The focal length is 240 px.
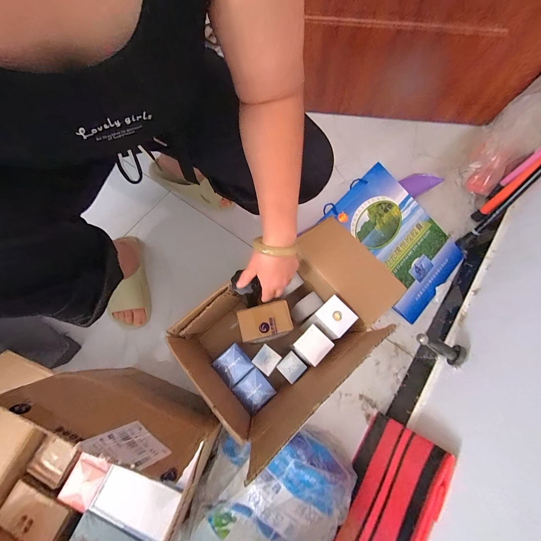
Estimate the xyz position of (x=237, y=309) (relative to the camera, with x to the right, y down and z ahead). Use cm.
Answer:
(-8.3, 9.7, 59.3)

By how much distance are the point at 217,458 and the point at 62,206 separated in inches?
19.69

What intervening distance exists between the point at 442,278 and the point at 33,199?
2.710 ft

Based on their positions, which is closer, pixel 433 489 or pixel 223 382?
pixel 433 489

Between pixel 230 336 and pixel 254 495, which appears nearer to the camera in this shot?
pixel 254 495

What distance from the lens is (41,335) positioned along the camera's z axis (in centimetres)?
47.1

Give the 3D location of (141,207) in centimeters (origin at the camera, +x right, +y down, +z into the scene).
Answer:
(-36.6, -18.0, 68.0)

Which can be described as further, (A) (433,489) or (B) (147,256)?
(B) (147,256)

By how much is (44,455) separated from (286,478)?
394mm

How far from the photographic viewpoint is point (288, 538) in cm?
42.1

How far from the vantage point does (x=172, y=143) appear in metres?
0.424

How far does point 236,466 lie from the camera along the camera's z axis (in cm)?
44.7

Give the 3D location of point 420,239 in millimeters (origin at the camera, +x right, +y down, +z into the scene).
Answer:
(395, -83, 630)

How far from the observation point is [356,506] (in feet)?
1.391

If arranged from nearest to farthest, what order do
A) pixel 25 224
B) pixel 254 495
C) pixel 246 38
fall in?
pixel 246 38
pixel 25 224
pixel 254 495

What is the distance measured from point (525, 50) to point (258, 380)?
112.8cm

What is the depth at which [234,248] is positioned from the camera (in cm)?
72.6

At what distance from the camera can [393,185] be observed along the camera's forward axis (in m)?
0.640

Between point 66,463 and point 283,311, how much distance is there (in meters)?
0.415

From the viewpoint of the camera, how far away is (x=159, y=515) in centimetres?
42.4

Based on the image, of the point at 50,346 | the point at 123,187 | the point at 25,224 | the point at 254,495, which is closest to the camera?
the point at 25,224

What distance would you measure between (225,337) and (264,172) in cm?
39.7

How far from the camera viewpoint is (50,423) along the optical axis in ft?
0.940
